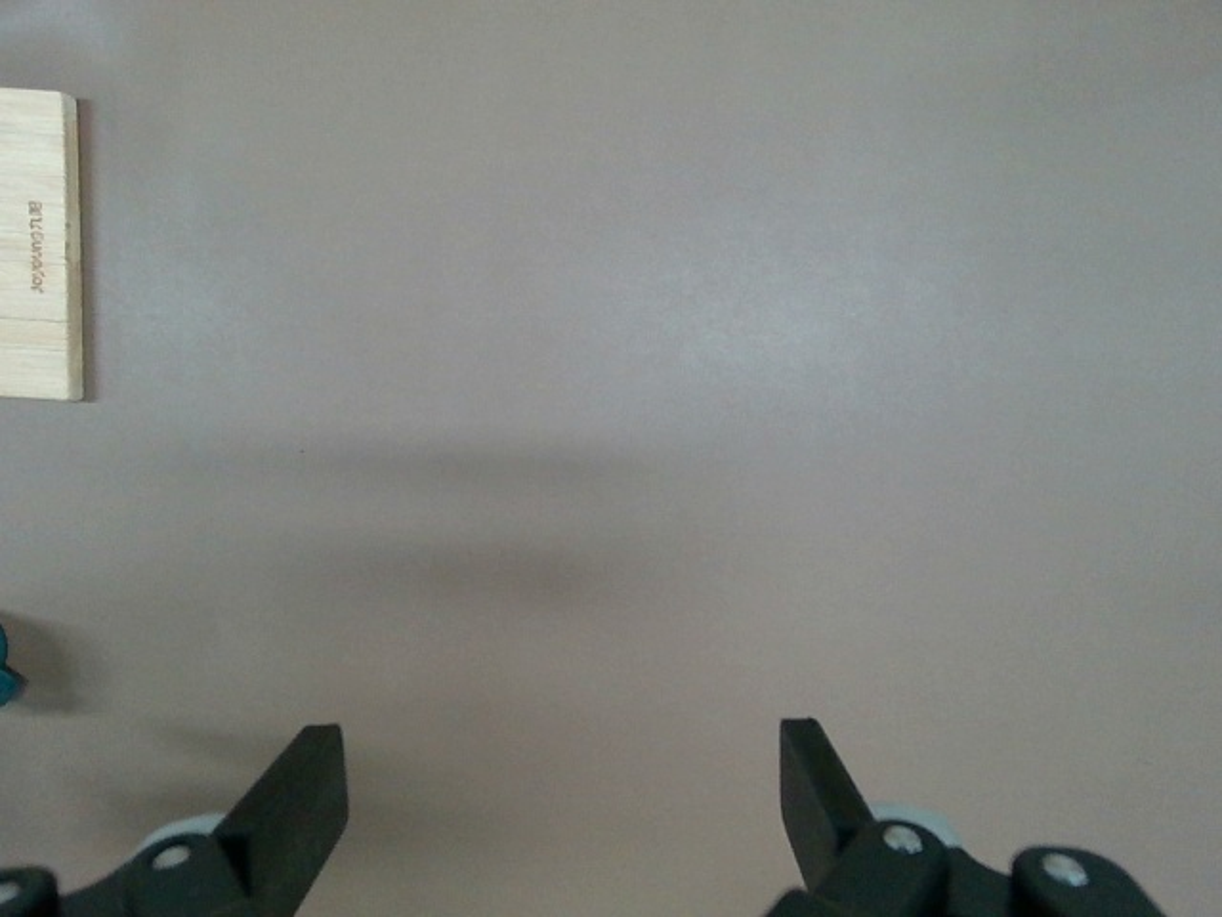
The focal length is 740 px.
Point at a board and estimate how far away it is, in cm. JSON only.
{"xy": [41, 176], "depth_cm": 57.3}
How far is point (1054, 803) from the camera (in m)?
0.607
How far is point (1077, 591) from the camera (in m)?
0.588
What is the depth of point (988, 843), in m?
0.613
